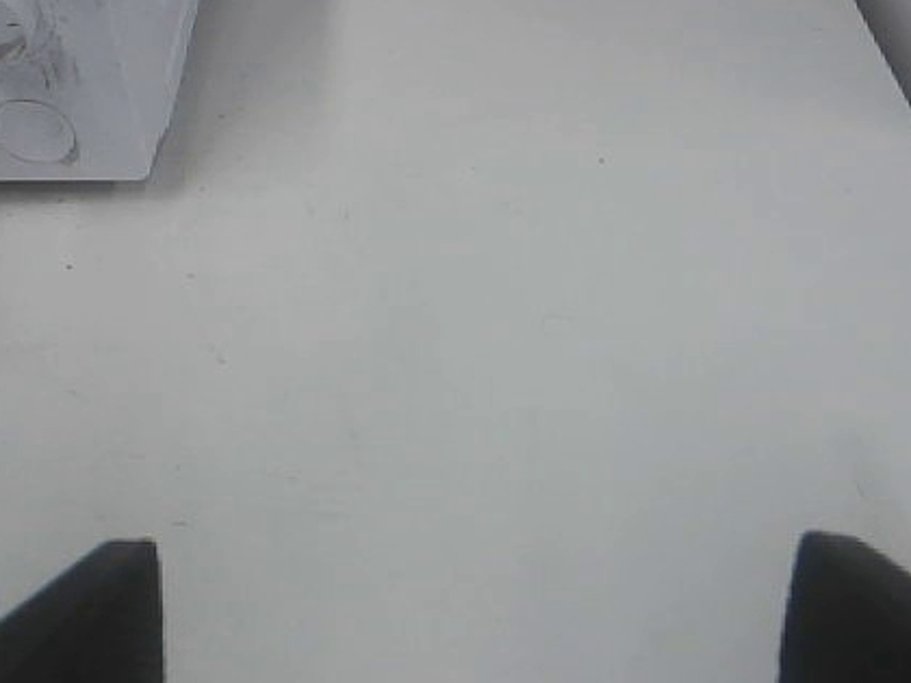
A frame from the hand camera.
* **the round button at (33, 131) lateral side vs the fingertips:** Left
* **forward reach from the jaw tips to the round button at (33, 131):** 39.3 cm
